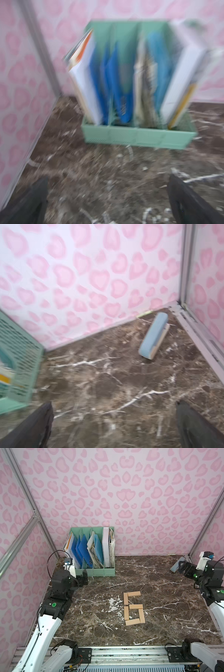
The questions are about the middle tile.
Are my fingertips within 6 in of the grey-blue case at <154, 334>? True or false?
false
